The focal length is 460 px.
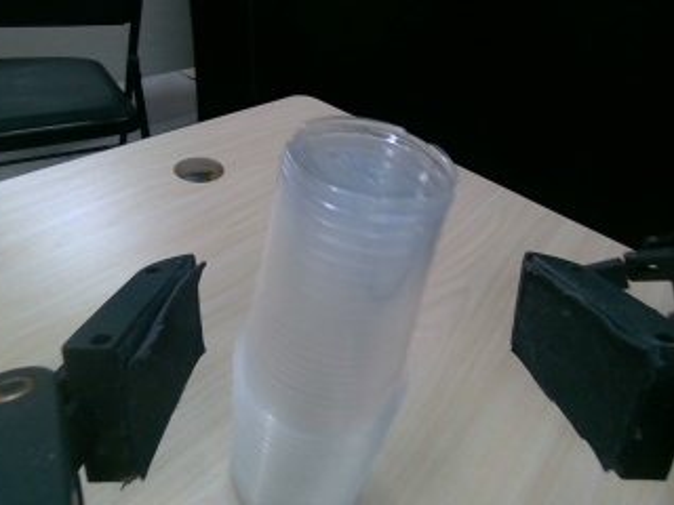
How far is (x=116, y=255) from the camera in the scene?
1.128 feet

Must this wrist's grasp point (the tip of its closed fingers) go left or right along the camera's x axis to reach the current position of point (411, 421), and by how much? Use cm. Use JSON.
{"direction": "right", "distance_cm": 4.2}

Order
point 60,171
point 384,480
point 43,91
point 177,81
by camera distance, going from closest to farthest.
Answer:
point 384,480 → point 60,171 → point 43,91 → point 177,81

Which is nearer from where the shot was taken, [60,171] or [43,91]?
[60,171]

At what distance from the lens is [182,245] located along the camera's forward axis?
1.197 feet

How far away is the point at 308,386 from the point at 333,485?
0.066 metres

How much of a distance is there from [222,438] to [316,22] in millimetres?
1110

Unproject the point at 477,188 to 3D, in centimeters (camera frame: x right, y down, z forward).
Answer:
(15.6, -7.2, 52.0)

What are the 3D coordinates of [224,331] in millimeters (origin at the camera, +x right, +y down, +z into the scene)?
(-77, 54, 308)

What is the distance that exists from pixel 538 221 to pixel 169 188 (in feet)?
1.225

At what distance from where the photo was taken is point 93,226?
1.193ft

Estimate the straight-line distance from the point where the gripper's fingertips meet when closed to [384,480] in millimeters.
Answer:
182

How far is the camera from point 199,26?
4.327 feet

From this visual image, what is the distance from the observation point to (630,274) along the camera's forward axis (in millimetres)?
320

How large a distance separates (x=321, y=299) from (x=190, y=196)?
317mm

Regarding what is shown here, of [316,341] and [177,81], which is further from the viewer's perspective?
[177,81]

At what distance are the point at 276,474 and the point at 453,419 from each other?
5.45 inches

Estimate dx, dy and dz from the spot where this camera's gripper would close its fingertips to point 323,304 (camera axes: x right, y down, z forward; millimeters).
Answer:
(-8, 8, 24)

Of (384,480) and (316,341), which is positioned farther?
(384,480)

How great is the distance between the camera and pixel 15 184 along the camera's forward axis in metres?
0.388

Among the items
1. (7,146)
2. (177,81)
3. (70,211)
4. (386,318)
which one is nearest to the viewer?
(386,318)

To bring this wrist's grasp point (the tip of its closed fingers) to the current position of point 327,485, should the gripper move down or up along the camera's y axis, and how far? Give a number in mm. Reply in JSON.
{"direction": "down", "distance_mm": 91}

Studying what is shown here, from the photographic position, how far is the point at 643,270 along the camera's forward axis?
31.6 centimetres

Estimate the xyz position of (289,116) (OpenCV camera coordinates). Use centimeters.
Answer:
(-6.2, -17.5, 58.6)

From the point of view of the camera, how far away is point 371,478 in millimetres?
250

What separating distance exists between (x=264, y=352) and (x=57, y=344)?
19.0cm

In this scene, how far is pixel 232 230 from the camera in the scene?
39.1cm
